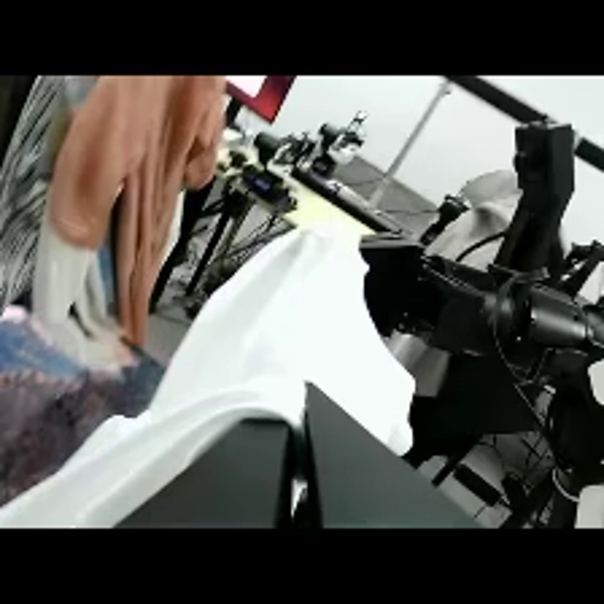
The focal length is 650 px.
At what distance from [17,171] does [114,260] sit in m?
0.273

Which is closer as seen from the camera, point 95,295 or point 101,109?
point 101,109

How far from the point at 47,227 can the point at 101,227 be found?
10.8 centimetres

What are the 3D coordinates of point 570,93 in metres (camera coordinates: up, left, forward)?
(0.939, -1.222, 2.753)

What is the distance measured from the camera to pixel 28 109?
94.1cm

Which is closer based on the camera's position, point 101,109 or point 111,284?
point 101,109

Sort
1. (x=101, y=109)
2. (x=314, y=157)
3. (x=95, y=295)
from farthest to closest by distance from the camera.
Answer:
(x=314, y=157), (x=95, y=295), (x=101, y=109)

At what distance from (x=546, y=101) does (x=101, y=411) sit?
2.459m

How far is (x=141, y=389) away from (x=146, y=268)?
23.8cm

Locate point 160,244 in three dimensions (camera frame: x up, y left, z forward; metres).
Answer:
(0.140, 0.246, 1.305)

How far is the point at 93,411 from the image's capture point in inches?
43.57

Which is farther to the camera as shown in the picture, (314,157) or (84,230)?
(314,157)

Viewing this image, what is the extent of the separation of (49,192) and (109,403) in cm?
38.0

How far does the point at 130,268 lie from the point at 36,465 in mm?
439

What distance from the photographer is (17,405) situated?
1017 mm

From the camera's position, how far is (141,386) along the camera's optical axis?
1.240m

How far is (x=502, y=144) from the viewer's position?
2796 millimetres

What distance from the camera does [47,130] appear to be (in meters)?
0.971

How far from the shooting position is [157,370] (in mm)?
1292

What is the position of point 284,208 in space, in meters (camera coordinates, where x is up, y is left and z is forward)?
(0.286, -0.005, 1.770)

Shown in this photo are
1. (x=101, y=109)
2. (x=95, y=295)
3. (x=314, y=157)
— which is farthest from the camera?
(x=314, y=157)

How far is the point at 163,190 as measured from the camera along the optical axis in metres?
1.200

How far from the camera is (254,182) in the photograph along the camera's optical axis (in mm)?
1769
